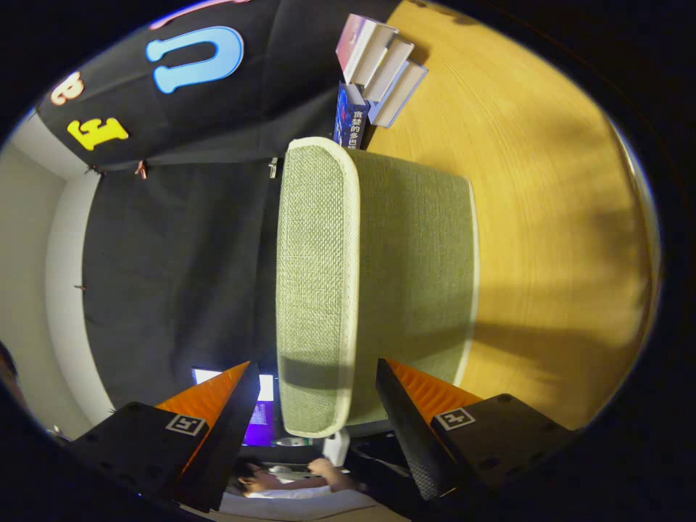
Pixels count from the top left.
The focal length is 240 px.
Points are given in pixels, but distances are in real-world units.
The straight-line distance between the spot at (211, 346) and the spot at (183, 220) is 29 inches.
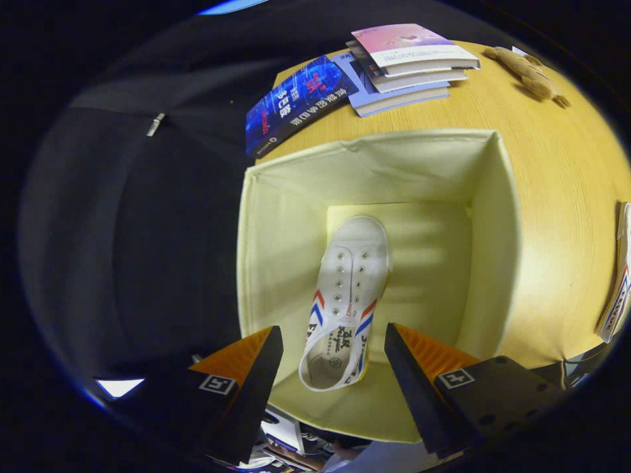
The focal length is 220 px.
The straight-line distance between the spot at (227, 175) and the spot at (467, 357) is 35 inches.
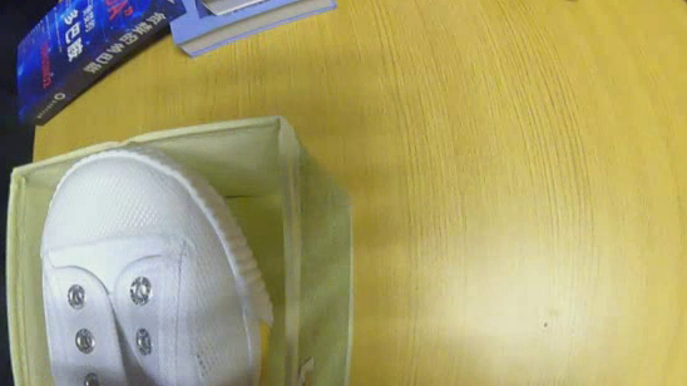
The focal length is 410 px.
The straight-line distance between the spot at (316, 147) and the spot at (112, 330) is 11 inches.
